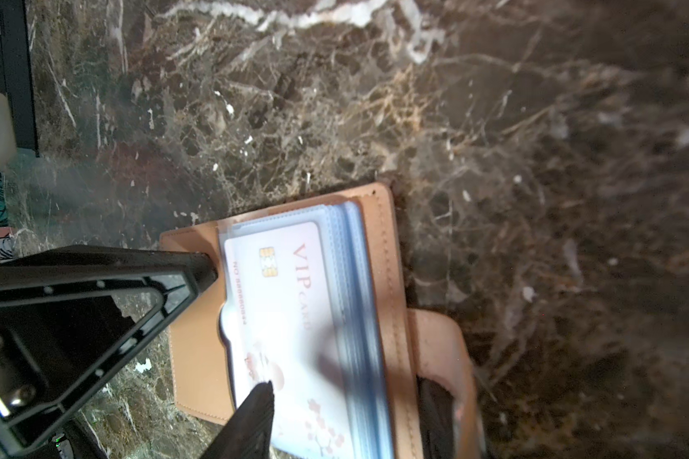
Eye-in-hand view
offset to the wallet, gripper frame:
0.028 m to the right / 0.015 m up / 0.004 m forward
the card position wrt fingertips:
0.025 m to the left / 0.006 m up / 0.024 m forward
